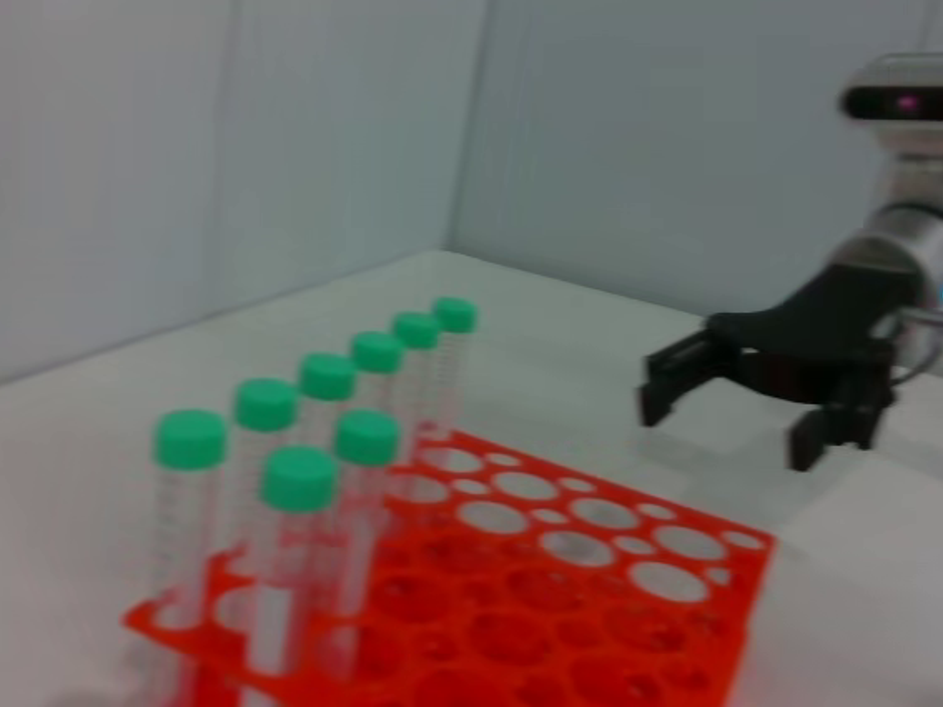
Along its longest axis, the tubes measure 7.0 cm.
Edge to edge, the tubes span 1.9 cm.
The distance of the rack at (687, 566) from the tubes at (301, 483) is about 18.8 cm.
